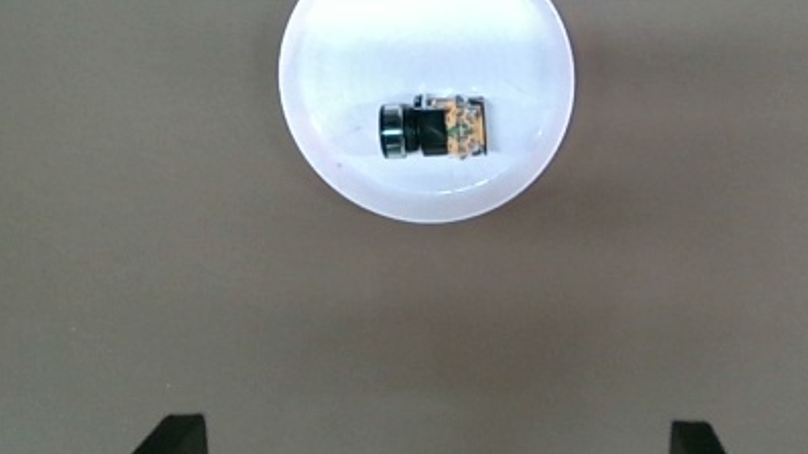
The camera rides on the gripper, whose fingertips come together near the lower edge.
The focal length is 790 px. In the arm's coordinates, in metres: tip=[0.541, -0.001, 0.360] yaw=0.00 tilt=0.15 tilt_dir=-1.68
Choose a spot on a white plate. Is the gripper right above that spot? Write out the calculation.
White plate: at (418, 13)
Spot straight below the gripper: (482, 107)
Offset right in the image ≈ -0.040 m
Offset up in the image ≈ 0.057 m
Image right, in the arm's axes = (cos(yaw), sin(yaw)) = (cos(0.00), sin(0.00)) = (1.000, 0.000)
Image up, in the arm's axes = (-sin(yaw), cos(yaw)) = (0.000, 1.000)
Move = offset right · image right + offset up · image up = -0.040 · (1.000, 0.000) + 0.057 · (0.000, 1.000) = (-0.040, 0.057) m
Target = tip + move = (0.541, -0.001) + (-0.040, 0.057) = (0.501, 0.056) m
Length of the move = √((-0.040)² + 0.057²) = 0.070 m
Lined up (within 0.02 m)? 0.070 ≥ 0.02, so no
